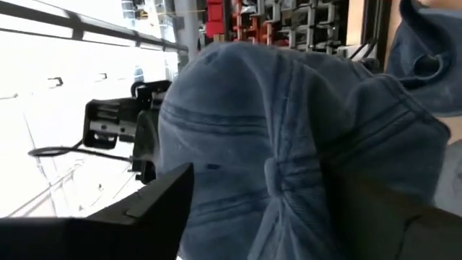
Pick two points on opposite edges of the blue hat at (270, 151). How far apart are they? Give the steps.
Real size ≈ 13.1 cm
Edges: (160, 151), (442, 151)
Apparent size = 442 - 160 = 282 px
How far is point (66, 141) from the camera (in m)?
2.779
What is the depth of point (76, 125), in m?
2.937
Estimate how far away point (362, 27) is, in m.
0.563
